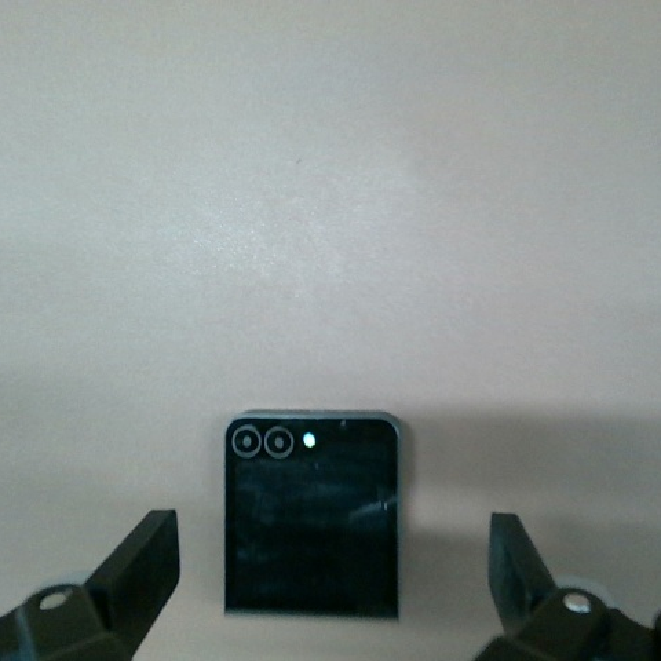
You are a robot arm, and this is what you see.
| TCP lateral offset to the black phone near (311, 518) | Left: 1.4 centimetres |
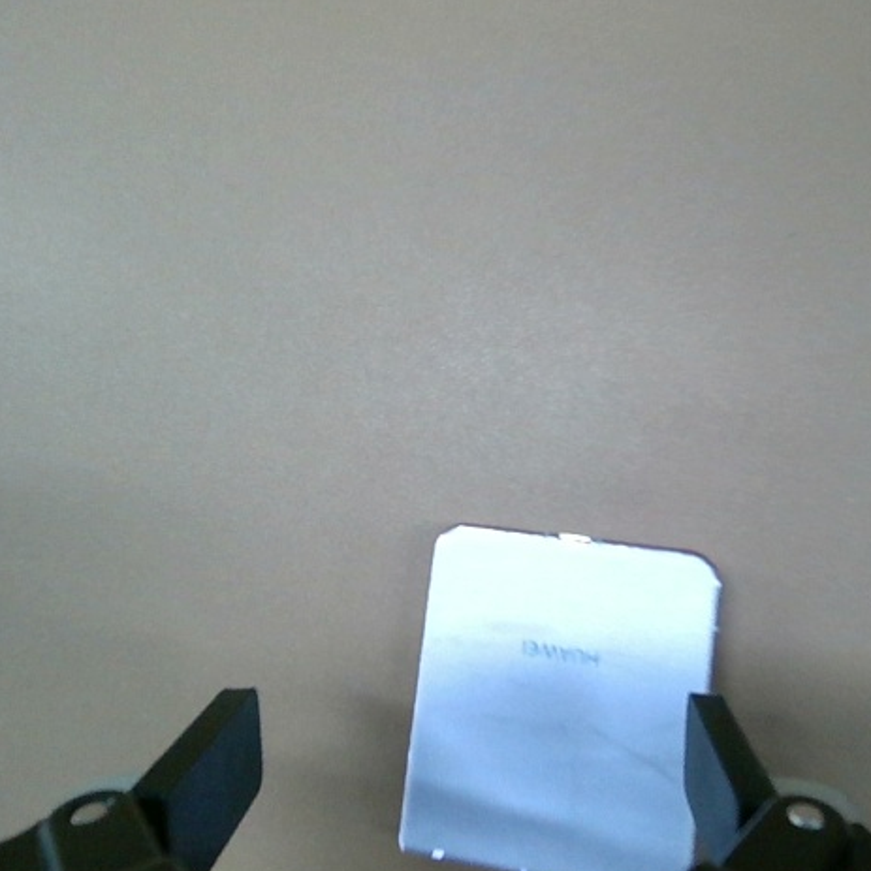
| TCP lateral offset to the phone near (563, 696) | Right: 2.0 centimetres |
